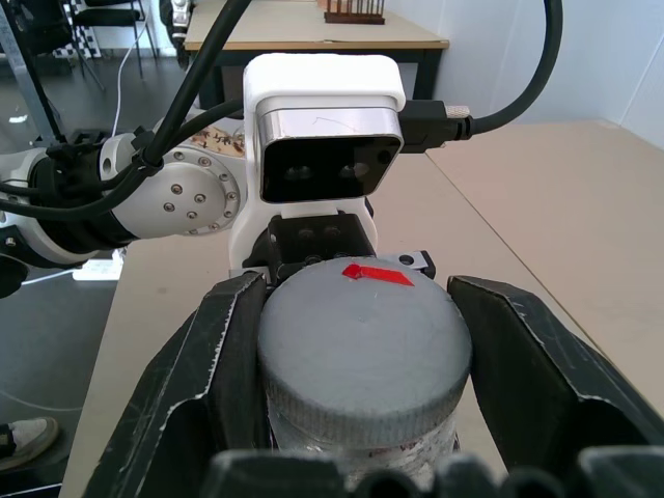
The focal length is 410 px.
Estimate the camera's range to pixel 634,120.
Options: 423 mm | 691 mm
691 mm
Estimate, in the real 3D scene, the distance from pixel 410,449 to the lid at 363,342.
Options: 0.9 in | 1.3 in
0.9 in
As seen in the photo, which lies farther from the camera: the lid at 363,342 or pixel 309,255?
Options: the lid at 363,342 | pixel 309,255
pixel 309,255
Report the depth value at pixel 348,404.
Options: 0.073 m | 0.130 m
0.073 m
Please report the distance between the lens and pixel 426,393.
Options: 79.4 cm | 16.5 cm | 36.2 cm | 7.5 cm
7.5 cm
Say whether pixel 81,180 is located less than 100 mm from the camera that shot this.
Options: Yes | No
No
